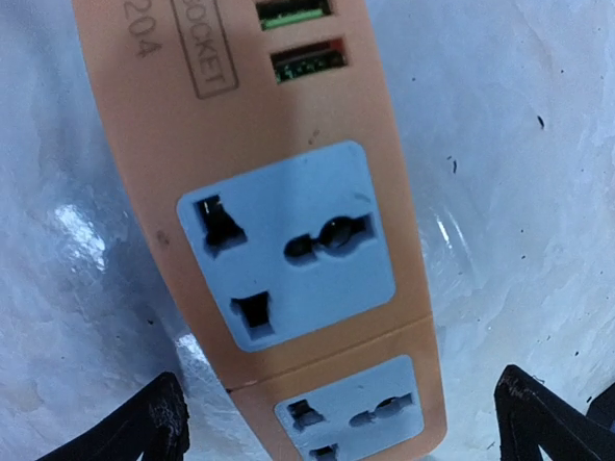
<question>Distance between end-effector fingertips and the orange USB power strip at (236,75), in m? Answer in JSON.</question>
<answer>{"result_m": 0.084}</answer>
